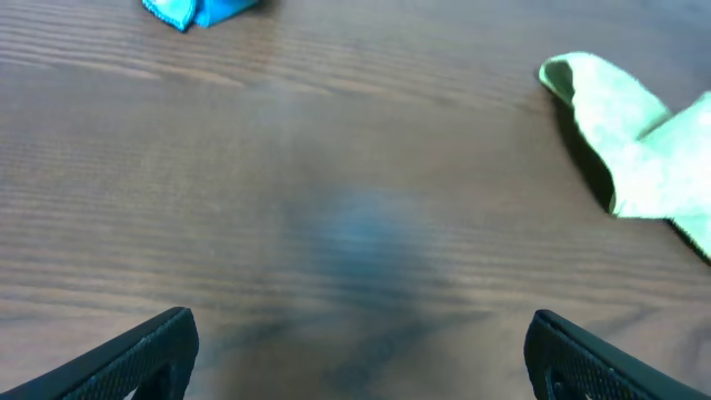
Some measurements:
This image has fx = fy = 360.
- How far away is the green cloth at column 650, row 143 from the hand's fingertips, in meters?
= 0.322
